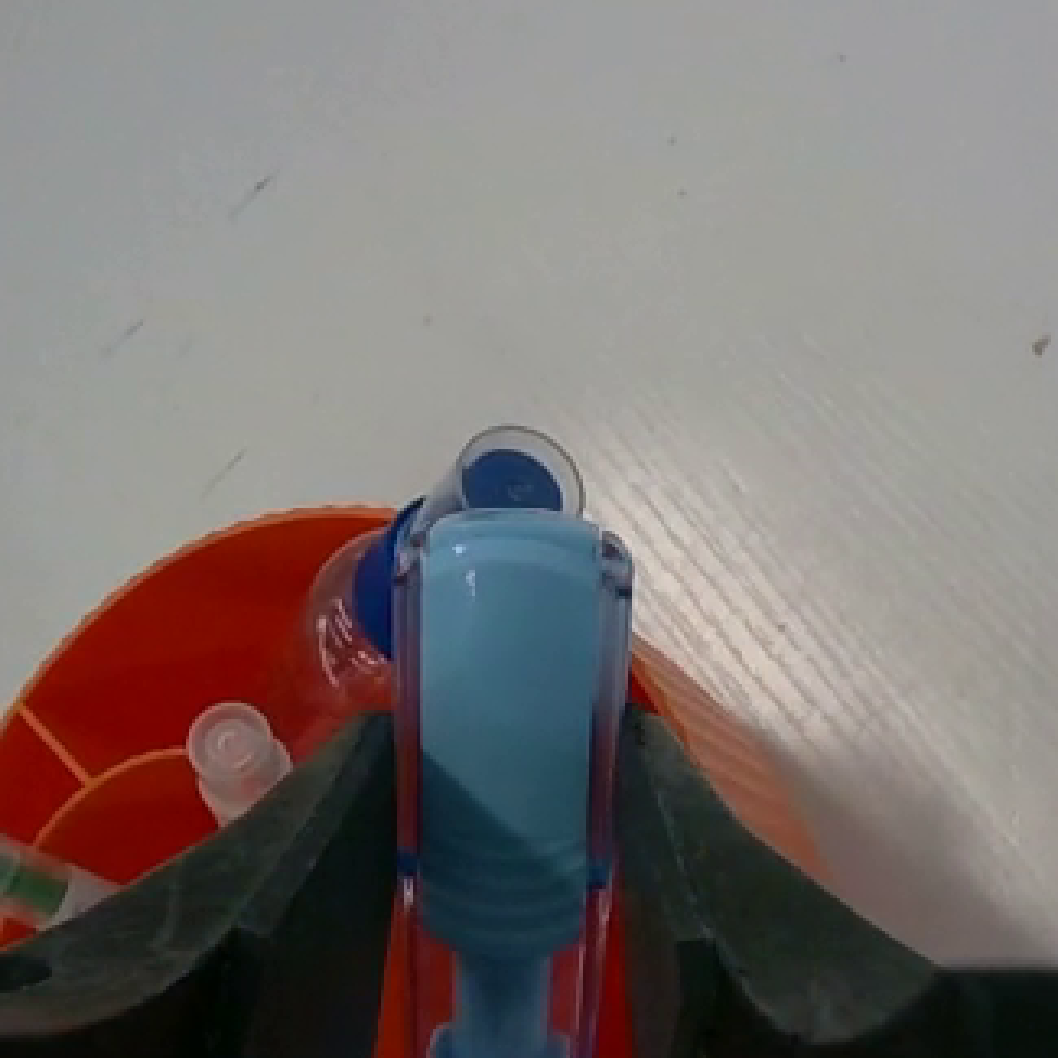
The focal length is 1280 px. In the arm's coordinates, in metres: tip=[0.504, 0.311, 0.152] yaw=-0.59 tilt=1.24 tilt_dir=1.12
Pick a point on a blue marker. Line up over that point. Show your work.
Blue marker: pixel (509, 594)
Going straight down, the gripper lands at: (505, 741)
Error right in the image ≈ 0.007 m
Error up in the image ≈ 0.012 m
Image right, in the arm's axes = (cos(yaw), sin(yaw)) = (cos(-0.59), sin(-0.59)) = (0.831, -0.556)
Image up, in the arm's axes = (-sin(yaw), cos(yaw)) = (0.556, 0.831)
Move = error right * image right + error up * image up = 0.007 * (0.831, -0.556) + 0.012 * (0.556, 0.831) = (0.012, 0.006) m
Target = tip + move = (0.504, 0.311) + (0.012, 0.006) = (0.516, 0.317) m
Length of the move = sqrt(0.012^2 + 0.006^2) = 0.013 m
Lined up already (within 0.02 m)? 0.013 < 0.02, so yes
